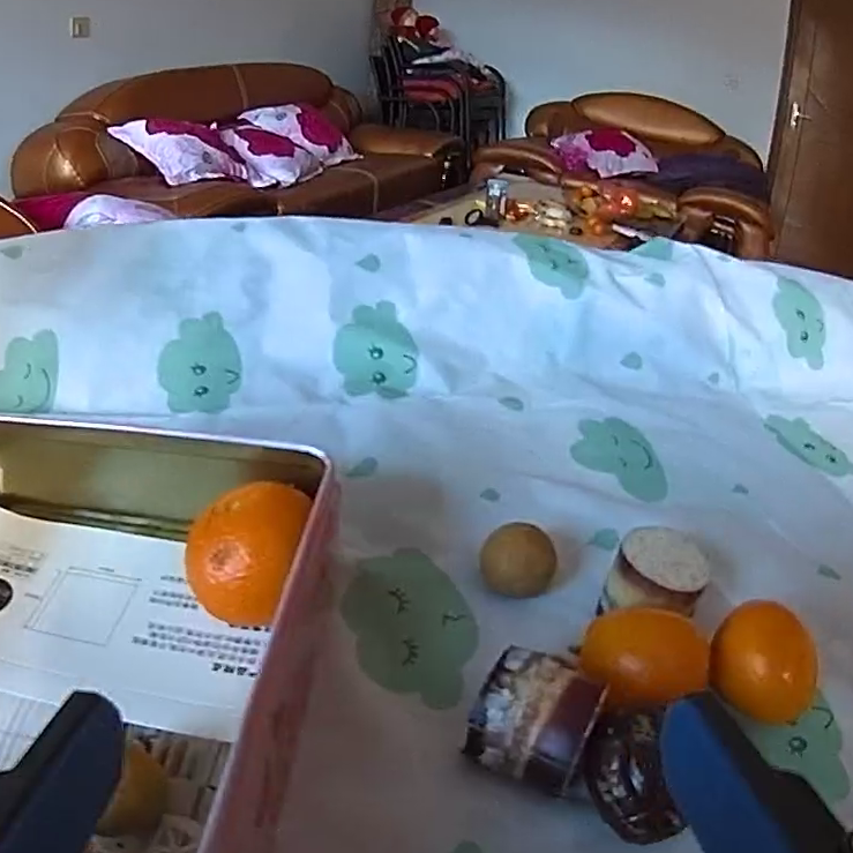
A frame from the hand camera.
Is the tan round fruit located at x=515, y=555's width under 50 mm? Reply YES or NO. YES
